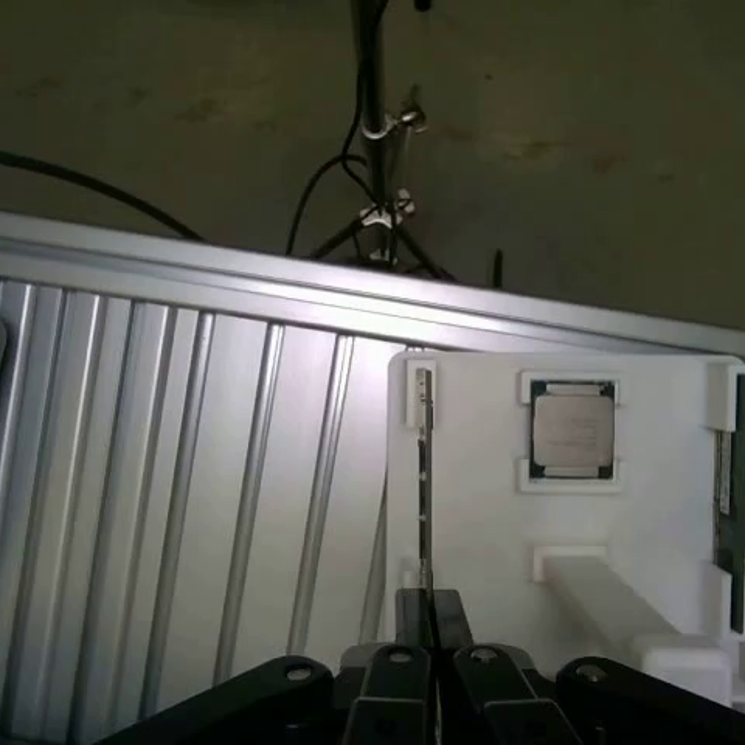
Question: Would the square silver processor go between two walls 0.019 m apart?
Answer: No

Question: Depth estimate for the square silver processor, please.
Answer: The depth is 0.324 m.

